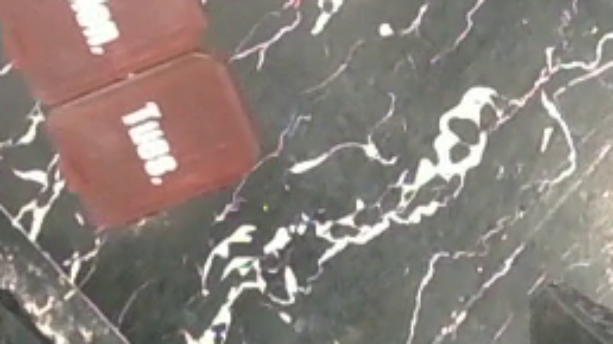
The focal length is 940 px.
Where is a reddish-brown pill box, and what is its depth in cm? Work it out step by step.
Pixel: (160, 138)
Edges: (65, 177), (244, 106)
Apparent size = √((244 − 65)² + (177 − 106)²) = 193 px
Physical size ≈ 4.0 cm
Depth = focal length × physical size ÷ apparent size = 940 × 4.0 ÷ 193 = 19.5 cm
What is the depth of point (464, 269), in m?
0.406
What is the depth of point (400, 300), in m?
0.414
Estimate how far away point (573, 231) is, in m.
0.392
